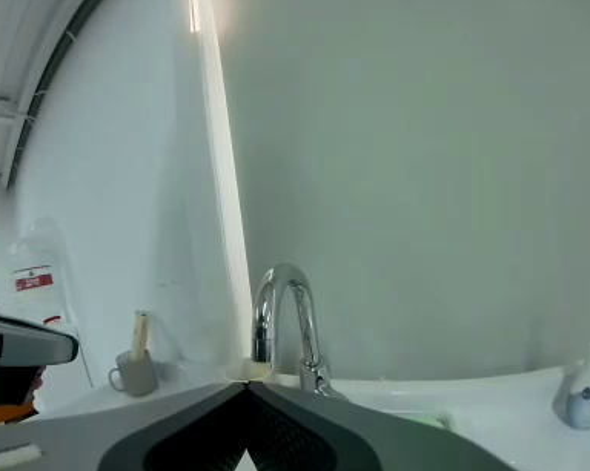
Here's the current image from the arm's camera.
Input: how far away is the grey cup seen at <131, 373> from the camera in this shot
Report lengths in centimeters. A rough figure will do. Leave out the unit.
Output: 37
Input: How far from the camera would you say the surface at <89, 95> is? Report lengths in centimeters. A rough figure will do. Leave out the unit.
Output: 72
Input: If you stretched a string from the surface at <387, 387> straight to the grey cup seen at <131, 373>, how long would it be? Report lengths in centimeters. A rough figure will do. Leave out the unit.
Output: 51
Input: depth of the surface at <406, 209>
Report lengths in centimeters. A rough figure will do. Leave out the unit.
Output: 46
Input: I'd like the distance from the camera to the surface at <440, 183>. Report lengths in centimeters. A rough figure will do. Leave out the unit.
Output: 44
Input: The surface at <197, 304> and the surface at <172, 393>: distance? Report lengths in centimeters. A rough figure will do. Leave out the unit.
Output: 21
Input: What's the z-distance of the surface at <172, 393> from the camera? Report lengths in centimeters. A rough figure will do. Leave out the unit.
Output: 39
